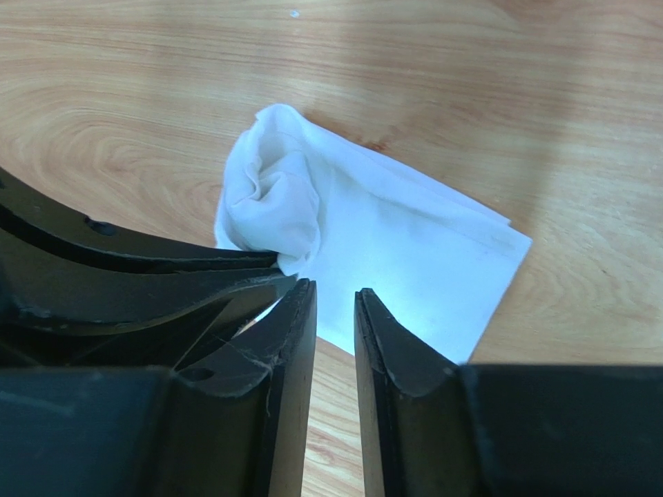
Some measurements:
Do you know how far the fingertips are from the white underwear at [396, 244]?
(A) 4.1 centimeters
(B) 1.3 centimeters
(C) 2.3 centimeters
A
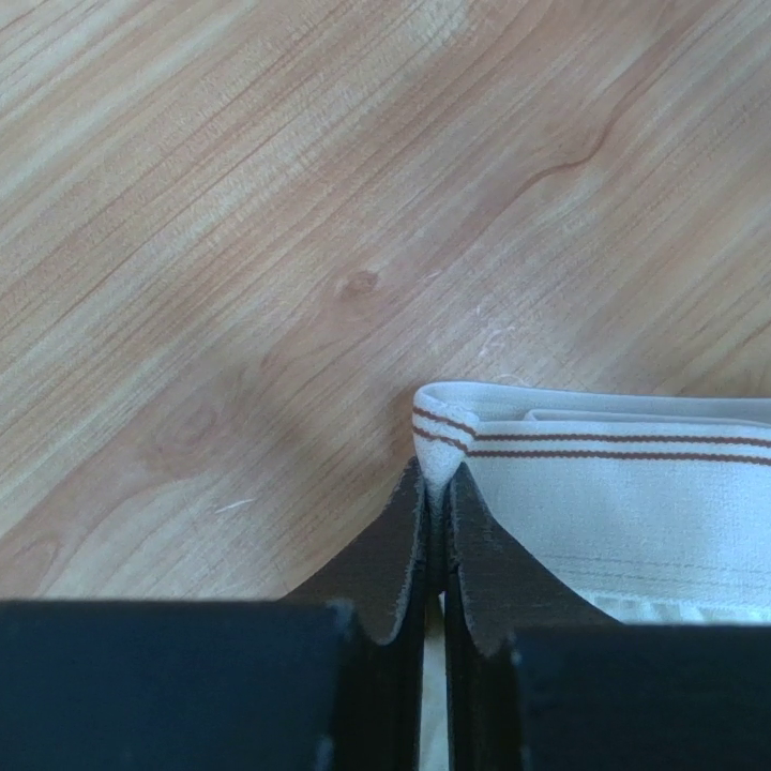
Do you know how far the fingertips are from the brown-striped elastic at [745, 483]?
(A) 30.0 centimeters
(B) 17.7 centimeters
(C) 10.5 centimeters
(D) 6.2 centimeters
D
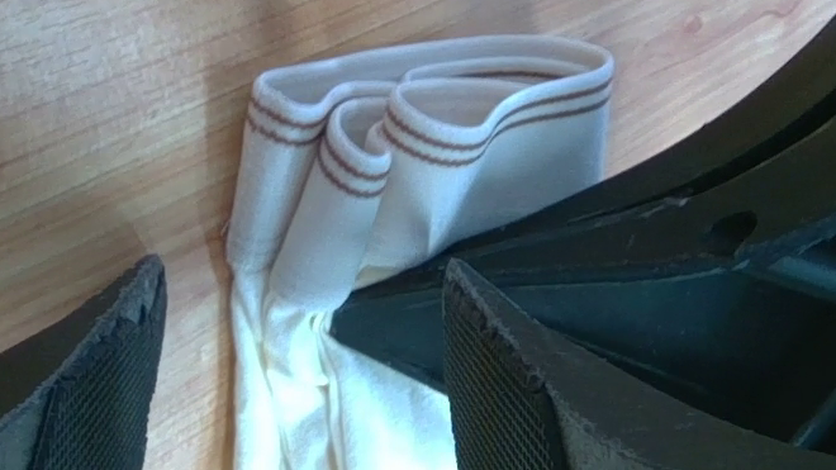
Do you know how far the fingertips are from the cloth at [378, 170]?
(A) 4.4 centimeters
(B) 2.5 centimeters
B
